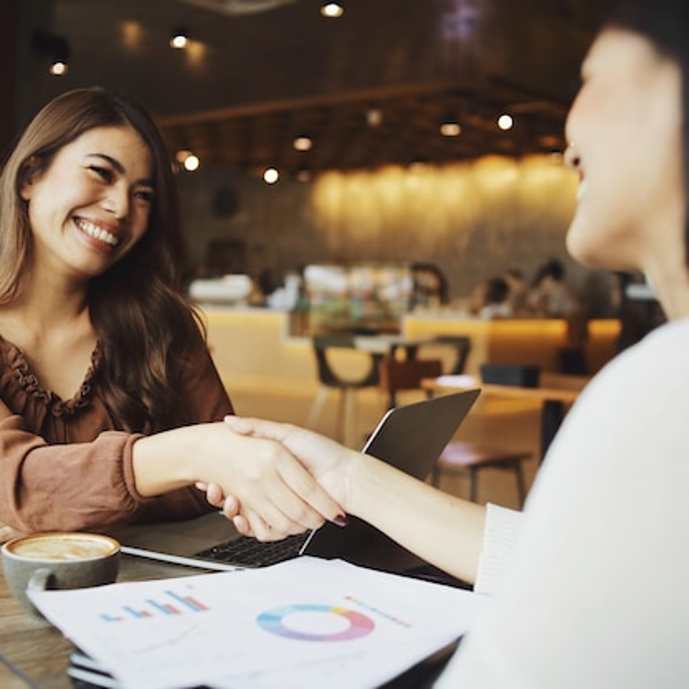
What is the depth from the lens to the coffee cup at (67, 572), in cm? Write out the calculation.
Opposite edges: (2, 571), (118, 571)
Actual span parallel to the image plane ≈ 12.1 cm
Span in pixels = 118 - 2 = 116 px
Focal length ≈ 910 px
Distance = focal length * actual span / span in pixels = 910 * 12.1 / 116 = 94.9 cm
